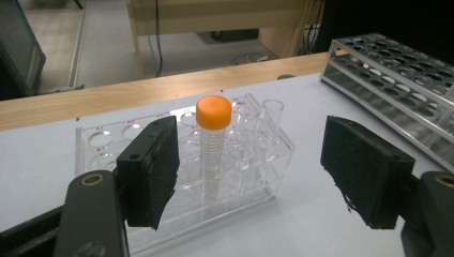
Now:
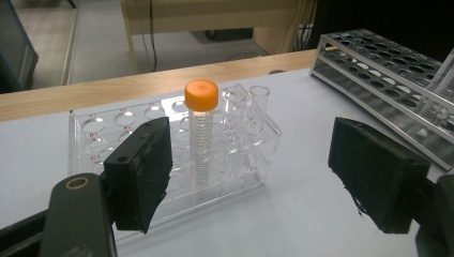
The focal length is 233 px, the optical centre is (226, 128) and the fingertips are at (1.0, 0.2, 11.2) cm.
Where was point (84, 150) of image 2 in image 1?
[90, 165]
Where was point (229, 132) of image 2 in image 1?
[241, 146]
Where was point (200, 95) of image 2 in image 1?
[213, 114]
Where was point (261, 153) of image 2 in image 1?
[273, 167]
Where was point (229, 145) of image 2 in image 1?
[241, 160]
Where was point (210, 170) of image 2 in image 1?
[220, 186]
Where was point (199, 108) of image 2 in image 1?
[211, 127]
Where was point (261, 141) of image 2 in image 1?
[274, 157]
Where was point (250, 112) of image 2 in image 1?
[262, 126]
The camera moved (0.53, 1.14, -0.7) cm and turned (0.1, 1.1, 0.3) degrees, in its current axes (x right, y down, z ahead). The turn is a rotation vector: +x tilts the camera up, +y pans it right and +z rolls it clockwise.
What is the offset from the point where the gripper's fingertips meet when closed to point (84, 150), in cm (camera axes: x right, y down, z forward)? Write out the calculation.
Same point in image 1: (90, 165)
Lens distortion: small
With the camera's turn undone = (90, 165) rotated by (-0.1, -1.1, -0.3) degrees = (84, 167)
Disparity in y = 167 - 150 = 17 px
Pixels from centre = 167 - 128 = 39 px
Depth = (focal length * move down - pixels from centre * move ahead) / disparity = (233 * 1.14 - 39 * (-0.7)) / 17 = (265.62 - (-27.3)) / 17 = 292.92 / 17 = 17.2 cm
Right of the camera = (x - centre x) * depth / focal length = (84 - 226) * 17.2 / 233 = -10.5 cm
Down from the camera = (y - centre y) * depth / focal length = (150 - 128) * 17.2 / 233 = 1.6 cm
Offset = (right, down, depth) - fingertips = (-10.5, 1.6, 17.2) - (1.0, 0.2, 11.2) = (-11.5, 1.4, 6.0) cm
Between the fingers? no
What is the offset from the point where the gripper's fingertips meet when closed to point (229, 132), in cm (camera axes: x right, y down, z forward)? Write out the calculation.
Same point in image 1: (241, 146)
Lens distortion: small
With the camera's turn undone = (241, 146) rotated by (-0.1, -1.1, -0.3) degrees = (237, 146)
Disparity in y = 146 - 132 = 14 px
Pixels from centre = 146 - 128 = 18 px
Depth = (focal length * move down - pixels from centre * move ahead) / disparity = (233 * 1.14 - 18 * (-0.7)) / 14 = (265.62 - (-12.6)) / 14 = 278.22 / 14 = 19.9 cm
Right of the camera = (x - centre x) * depth / focal length = (229 - 226) * 19.9 / 233 = 0.3 cm
Down from the camera = (y - centre y) * depth / focal length = (132 - 128) * 19.9 / 233 = 0.3 cm
Offset = (right, down, depth) - fingertips = (0.3, 0.3, 19.9) - (1.0, 0.2, 11.2) = (-0.7, 0.1, 8.7) cm
Between the fingers? no
